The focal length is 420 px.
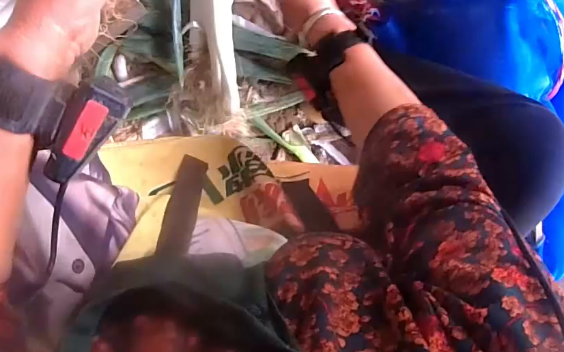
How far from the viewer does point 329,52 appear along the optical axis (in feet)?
1.41

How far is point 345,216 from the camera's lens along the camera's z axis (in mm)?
456

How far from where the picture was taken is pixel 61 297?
29.5 cm

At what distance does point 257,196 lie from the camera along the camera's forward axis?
51.2 centimetres

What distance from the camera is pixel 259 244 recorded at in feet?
1.28

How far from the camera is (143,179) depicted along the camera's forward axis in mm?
458

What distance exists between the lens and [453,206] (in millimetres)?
297

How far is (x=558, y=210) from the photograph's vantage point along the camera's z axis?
699 mm

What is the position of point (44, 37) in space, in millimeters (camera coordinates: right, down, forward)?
(-128, -73, 192)

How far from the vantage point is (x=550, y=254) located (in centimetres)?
72.2
